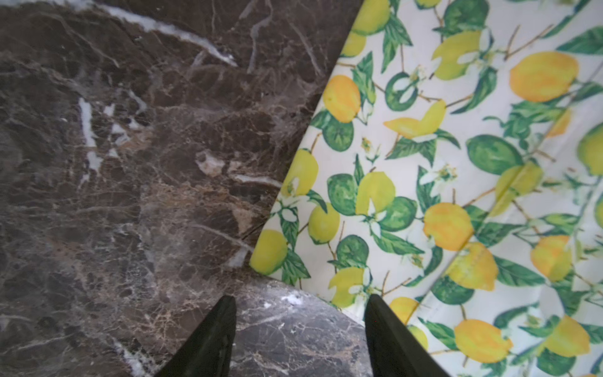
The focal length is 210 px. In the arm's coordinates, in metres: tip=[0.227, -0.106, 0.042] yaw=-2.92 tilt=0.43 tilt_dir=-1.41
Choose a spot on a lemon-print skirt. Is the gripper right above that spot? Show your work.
Lemon-print skirt: pixel (438, 207)
Going straight down, the gripper lands at: (297, 280)
Gap right in the image ≈ 0.076 m
Gap up in the image ≈ 0.039 m
Image right, in the arm's axes = (cos(yaw), sin(yaw)) = (cos(-2.92), sin(-2.92)) = (-0.976, -0.220)
Image up, in the arm's axes = (-sin(yaw), cos(yaw)) = (0.220, -0.976)
Move = gap right * image right + gap up * image up = 0.076 * (-0.976, -0.220) + 0.039 * (0.220, -0.976) = (-0.066, -0.055) m
Target = tip + move = (0.227, -0.106) + (-0.066, -0.055) = (0.161, -0.161) m
Length of the move = sqrt((-0.066)^2 + (-0.055)^2) = 0.086 m
Lined up (within 0.02 m)? 0.086 >= 0.02, so no
